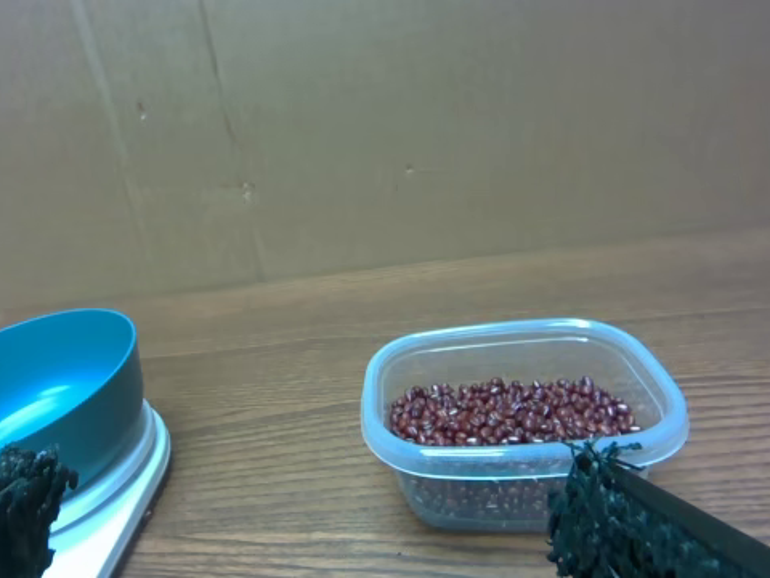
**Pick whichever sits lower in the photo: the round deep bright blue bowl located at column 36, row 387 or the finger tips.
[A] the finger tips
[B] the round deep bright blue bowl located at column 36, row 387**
A

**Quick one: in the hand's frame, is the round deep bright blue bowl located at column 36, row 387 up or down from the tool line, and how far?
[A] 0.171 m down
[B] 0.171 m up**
A

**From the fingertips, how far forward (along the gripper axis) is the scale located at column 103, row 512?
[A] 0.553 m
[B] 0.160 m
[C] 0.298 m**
B

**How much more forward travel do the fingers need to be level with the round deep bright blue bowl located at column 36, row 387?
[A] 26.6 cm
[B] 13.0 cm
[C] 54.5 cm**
A

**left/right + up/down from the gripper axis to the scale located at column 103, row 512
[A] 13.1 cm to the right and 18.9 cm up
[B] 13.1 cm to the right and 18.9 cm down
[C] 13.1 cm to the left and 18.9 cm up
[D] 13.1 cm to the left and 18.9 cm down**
D

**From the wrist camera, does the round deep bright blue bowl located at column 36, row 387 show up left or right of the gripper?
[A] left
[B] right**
A

